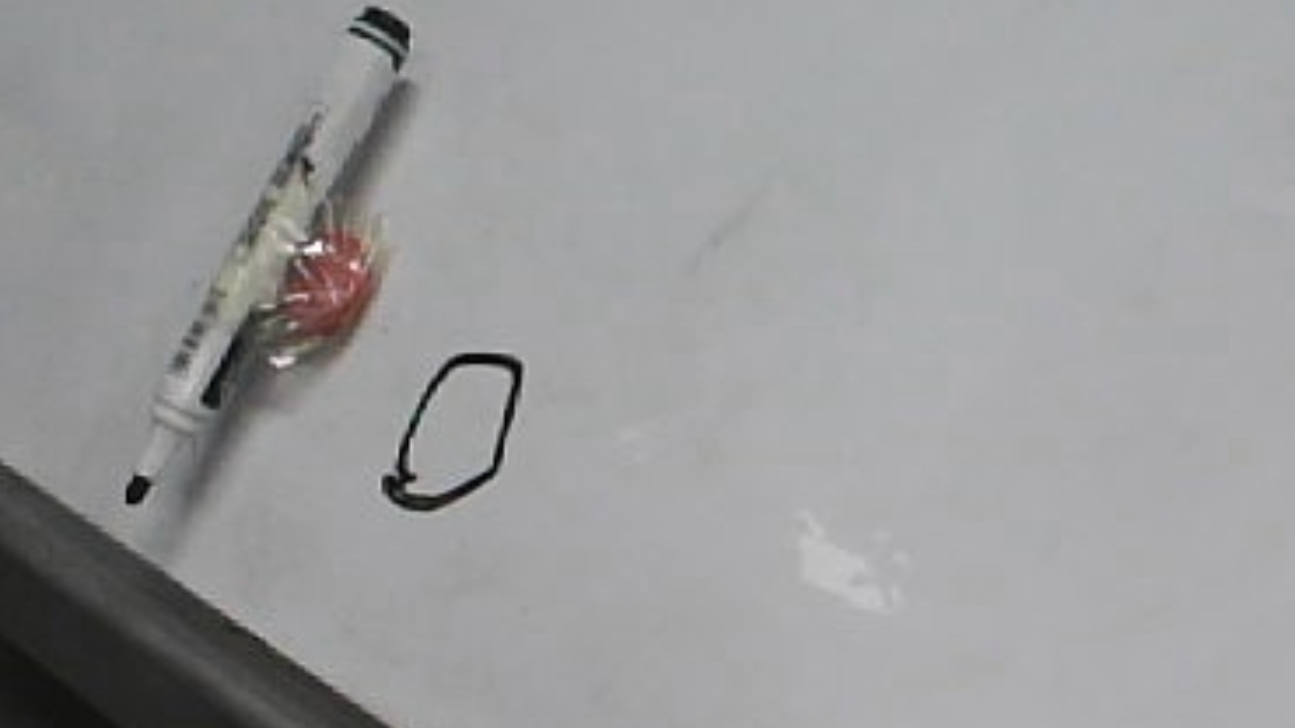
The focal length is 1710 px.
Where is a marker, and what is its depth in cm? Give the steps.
Location: (201, 372)
Opposite edges: (134, 501), (392, 16)
Size in pixels = √((392 − 134)² + (501 − 16)²) = 549 px
Real size ≈ 13.9 cm
Depth = focal length × real size ÷ size in pixels = 1710 × 13.9 ÷ 549 = 43.3 cm
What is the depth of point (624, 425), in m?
0.39
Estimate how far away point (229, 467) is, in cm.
44.2
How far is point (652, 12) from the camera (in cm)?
41.3
